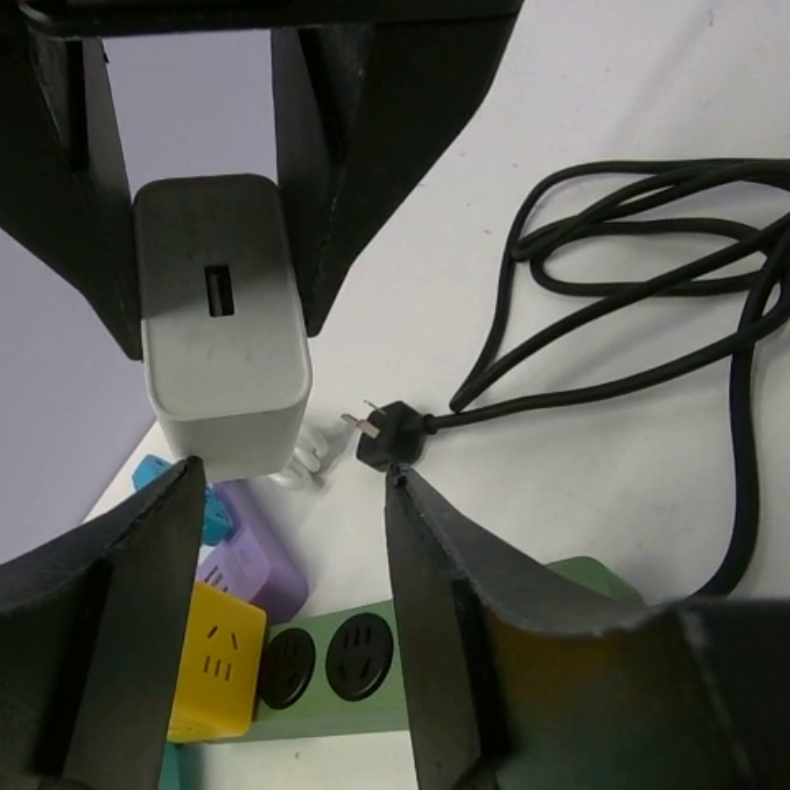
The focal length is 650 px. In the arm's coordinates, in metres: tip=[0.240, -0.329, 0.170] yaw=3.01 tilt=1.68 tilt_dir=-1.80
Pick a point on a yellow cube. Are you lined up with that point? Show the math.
Yellow cube: pixel (214, 698)
Going straight down, the gripper lands at: (294, 475)
Gap right in the picture ≈ -0.147 m
Gap up in the picture ≈ 0.022 m, ignoring height (the point only appears below the landing spot because of the viewpoint)
Picture right, in the arm's axes = (cos(yaw), sin(yaw)) = (cos(3.01), sin(3.01)) = (-0.991, 0.131)
Picture up, in the arm's axes = (-sin(yaw), cos(yaw)) = (-0.131, -0.991)
Move = gap right × picture right + gap up × picture up = -0.147 × (-0.991, 0.131) + 0.022 × (-0.131, -0.991) = (0.143, -0.041) m
Target = tip + move = (0.240, -0.329) + (0.143, -0.041) = (0.383, -0.370) m
Length of the move = √(0.143² + (-0.041)²) = 0.149 m
Lined up (within 0.02 m)? 0.149 ≥ 0.02, so no
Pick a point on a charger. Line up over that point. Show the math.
Charger: pixel (226, 341)
Going straight down, the gripper lands at: (294, 475)
Gap right in the picture ≈ 0.017 m, ignoring height (the point only appears left of the landing spot because of the viewpoint)
Gap up in the picture ≈ -0.002 m
Picture right, in the arm's axes = (cos(yaw), sin(yaw)) = (cos(3.01), sin(3.01)) = (-0.991, 0.131)
Picture up, in the arm's axes = (-sin(yaw), cos(yaw)) = (-0.131, -0.991)
Move = gap right × picture right + gap up × picture up = 0.017 × (-0.991, 0.131) + (-0.002) × (-0.131, -0.991) = (-0.017, 0.004) m
Target = tip + move = (0.240, -0.329) + (-0.017, 0.004) = (0.223, -0.325) m
Length of the move = √((-0.017)² + 0.004²) = 0.017 m
Lined up already (within 0.02 m)? 0.017 < 0.02, so yes
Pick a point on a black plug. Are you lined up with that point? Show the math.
Black plug: pixel (394, 432)
Going straight down, the gripper lands at: (294, 475)
Gap right in the picture ≈ -0.057 m, ignoring height (the point only appears right of the landing spot because of the viewpoint)
Gap up in the picture ≈ 0.150 m
Picture right, in the arm's axes = (cos(yaw), sin(yaw)) = (cos(3.01), sin(3.01)) = (-0.991, 0.131)
Picture up, in the arm's axes = (-sin(yaw), cos(yaw)) = (-0.131, -0.991)
Move = gap right × picture right + gap up × picture up = -0.057 × (-0.991, 0.131) + 0.150 × (-0.131, -0.991) = (0.037, -0.156) m
Target = tip + move = (0.240, -0.329) + (0.037, -0.156) = (0.277, -0.485) m
Length of the move = √(0.037² + (-0.156)²) = 0.160 m
Lined up (within 0.02 m)? 0.160 ≥ 0.02, so no
